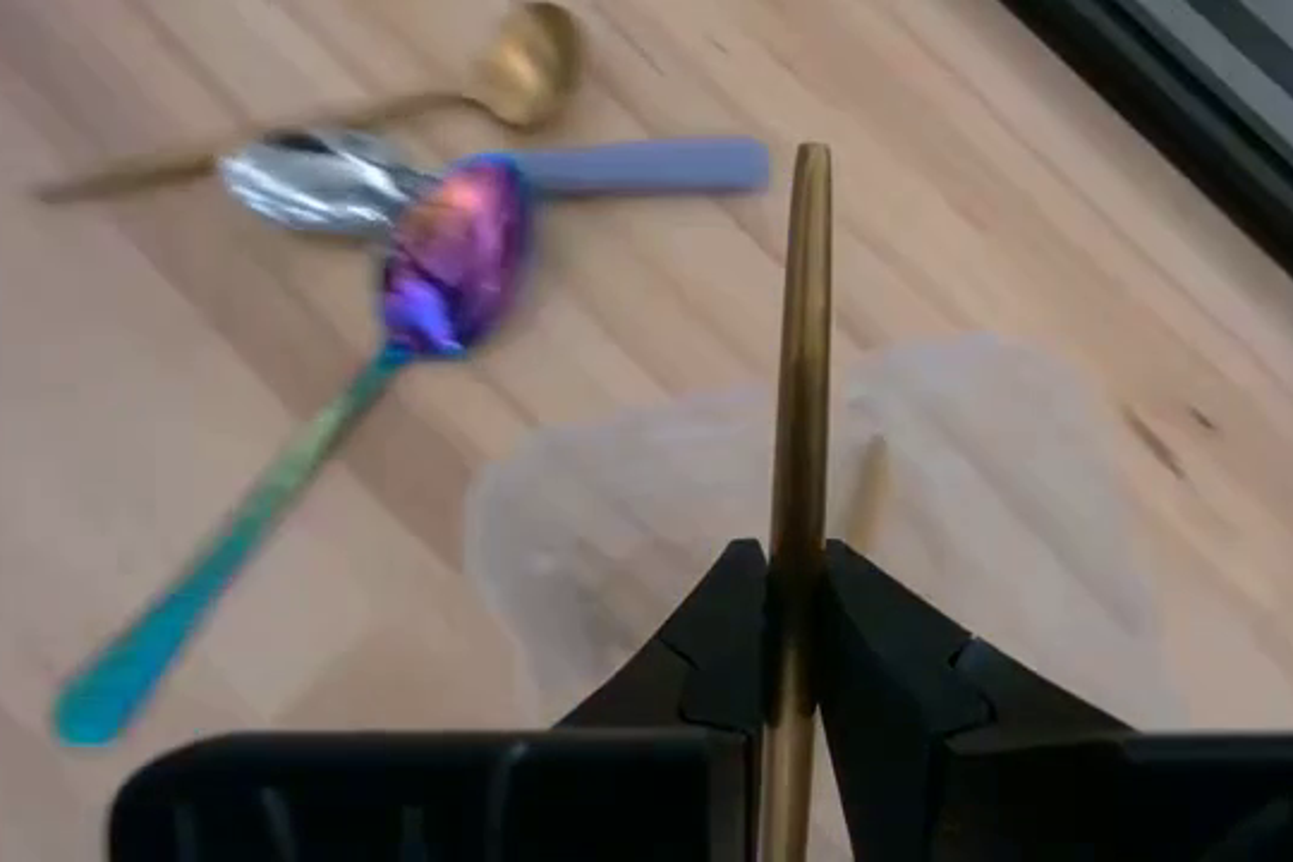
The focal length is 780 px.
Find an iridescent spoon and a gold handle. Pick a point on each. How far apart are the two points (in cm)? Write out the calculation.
Iridescent spoon: at (451, 266), depth: about 23.1 cm
Gold handle: at (173, 166), depth: about 24.8 cm
Difference across the image: about 10.3 cm
Depth difference = 24.8 - 23.1 = 1.7 cm
Total distance = sqrt(difference across the image^2 + depth difference^2) = sqrt(10.3^2 + 1.7^2) = 10.4 cm
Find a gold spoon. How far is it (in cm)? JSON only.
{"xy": [520, 85], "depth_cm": 25.1}
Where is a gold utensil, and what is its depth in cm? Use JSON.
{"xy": [796, 542], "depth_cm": 9.7}
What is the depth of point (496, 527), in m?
0.241
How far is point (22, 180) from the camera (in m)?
0.244
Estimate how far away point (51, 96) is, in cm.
24.9
